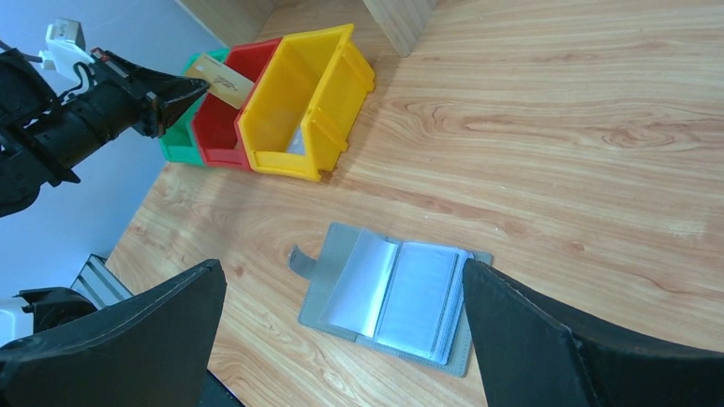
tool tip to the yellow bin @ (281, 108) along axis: 37.7 cm.
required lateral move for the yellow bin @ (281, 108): Left.
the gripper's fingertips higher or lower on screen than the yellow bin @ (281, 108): Lower.
